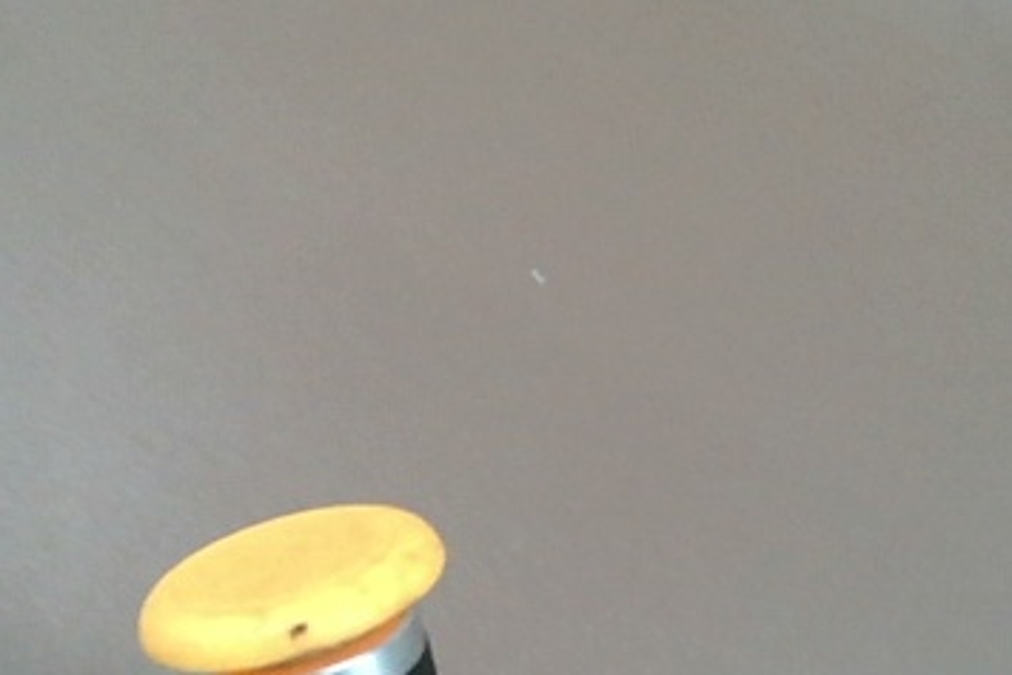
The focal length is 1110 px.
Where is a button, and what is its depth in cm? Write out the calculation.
Location: (295, 590)
Edges: (149, 656), (433, 531)
Apparent size = sqrt((433 - 149)**2 + (656 - 531)**2) = 310 px
Actual size ~ 3.6 cm
Distance = focal length * actual size / apparent size = 1110 * 3.6 / 310 = 12.9 cm
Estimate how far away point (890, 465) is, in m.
0.325
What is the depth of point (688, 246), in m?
0.356
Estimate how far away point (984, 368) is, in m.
0.339
